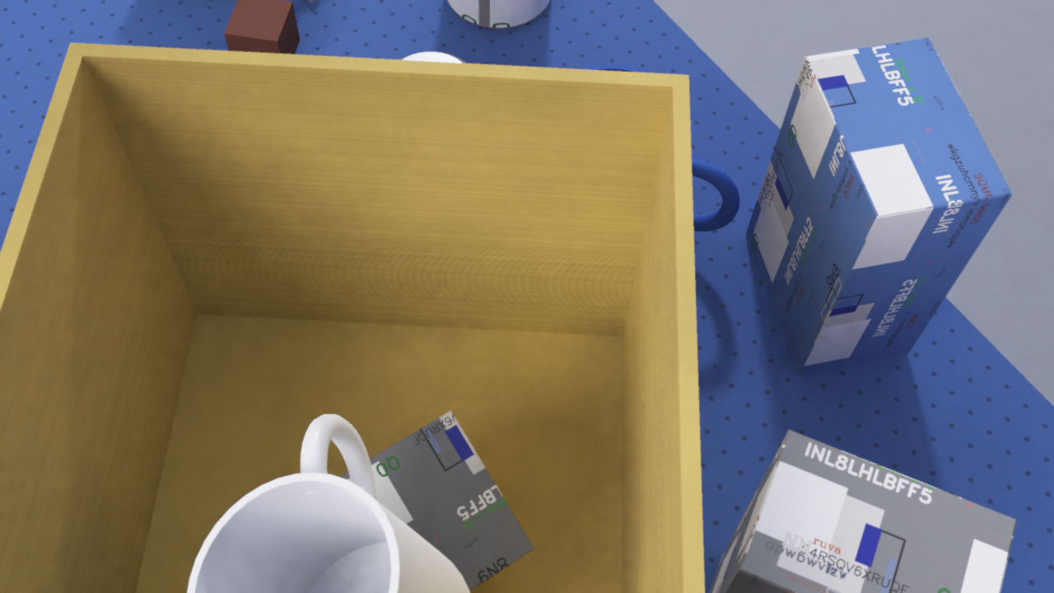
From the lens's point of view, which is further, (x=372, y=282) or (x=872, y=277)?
(x=372, y=282)

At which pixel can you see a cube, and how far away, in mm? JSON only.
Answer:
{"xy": [263, 27], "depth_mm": 742}

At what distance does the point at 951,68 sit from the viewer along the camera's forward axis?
1821 millimetres

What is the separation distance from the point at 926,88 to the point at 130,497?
439mm

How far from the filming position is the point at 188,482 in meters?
0.618

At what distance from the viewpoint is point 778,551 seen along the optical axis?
1.456 feet

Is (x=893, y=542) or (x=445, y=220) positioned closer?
(x=893, y=542)

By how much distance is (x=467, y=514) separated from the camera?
0.516 m

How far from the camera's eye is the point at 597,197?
0.553m

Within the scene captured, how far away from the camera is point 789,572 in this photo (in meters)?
0.439

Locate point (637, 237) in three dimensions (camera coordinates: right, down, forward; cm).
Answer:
(5.5, -2.9, 58.1)

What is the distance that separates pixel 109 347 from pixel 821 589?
32.9 cm

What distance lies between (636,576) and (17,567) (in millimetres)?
259

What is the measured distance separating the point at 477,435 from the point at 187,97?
0.792 ft

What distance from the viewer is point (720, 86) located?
772mm

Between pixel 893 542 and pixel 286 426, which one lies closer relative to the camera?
pixel 893 542

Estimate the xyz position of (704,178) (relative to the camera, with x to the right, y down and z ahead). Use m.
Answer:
(0.098, -0.066, 0.644)

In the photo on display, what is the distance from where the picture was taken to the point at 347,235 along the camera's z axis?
591 millimetres

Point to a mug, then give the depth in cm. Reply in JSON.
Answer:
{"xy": [320, 533], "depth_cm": 47.0}
